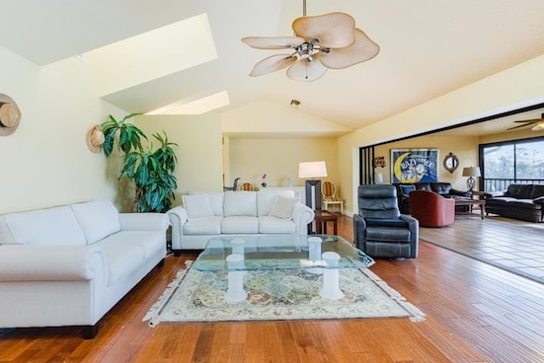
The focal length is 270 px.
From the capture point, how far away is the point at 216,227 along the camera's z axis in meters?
3.86

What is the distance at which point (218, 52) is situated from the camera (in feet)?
11.8

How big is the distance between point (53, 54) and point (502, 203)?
904cm

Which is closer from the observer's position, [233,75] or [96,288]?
[96,288]

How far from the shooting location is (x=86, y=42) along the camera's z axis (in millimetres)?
2435

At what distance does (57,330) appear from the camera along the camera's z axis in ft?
6.61

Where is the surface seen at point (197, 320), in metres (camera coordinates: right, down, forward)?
(-0.60, 1.12, 2.17)

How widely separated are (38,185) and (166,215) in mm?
1397

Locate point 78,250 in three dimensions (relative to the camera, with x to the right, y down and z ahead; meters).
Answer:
(-1.36, 0.48, 1.83)

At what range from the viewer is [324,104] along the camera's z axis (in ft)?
19.7

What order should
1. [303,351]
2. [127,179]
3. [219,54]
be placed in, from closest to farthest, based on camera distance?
[303,351]
[219,54]
[127,179]

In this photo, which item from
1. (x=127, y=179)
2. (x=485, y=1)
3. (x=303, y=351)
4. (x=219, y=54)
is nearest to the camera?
(x=303, y=351)

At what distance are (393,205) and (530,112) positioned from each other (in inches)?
171

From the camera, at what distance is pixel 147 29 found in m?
2.63

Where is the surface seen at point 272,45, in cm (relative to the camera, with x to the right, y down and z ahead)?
(0, -101, 199)

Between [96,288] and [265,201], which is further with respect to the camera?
[265,201]

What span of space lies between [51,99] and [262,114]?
479 centimetres

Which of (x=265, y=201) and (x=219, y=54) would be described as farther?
(x=265, y=201)

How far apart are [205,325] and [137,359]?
20.9 inches

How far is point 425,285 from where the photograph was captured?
291cm

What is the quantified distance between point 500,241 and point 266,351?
4713 millimetres

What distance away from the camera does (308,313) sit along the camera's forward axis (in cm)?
228

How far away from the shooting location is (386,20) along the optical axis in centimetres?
295
